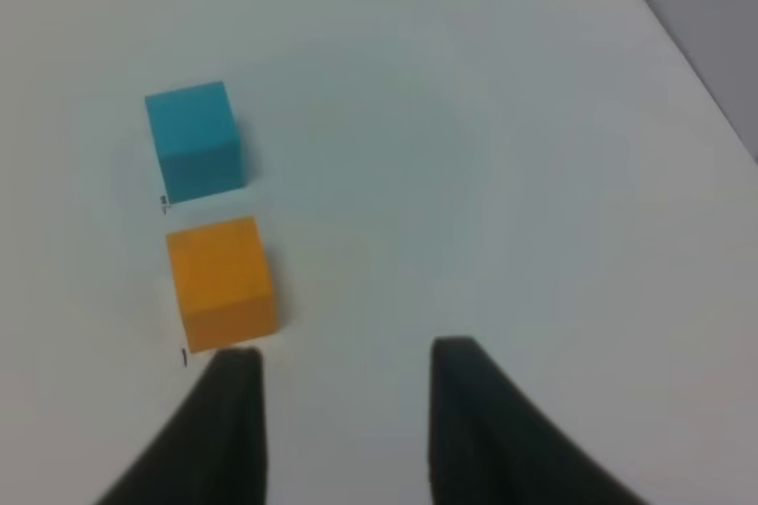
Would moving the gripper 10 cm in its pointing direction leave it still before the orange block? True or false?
True
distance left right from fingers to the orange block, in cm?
3.4 cm left
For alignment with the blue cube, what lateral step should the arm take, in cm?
5.3 cm left
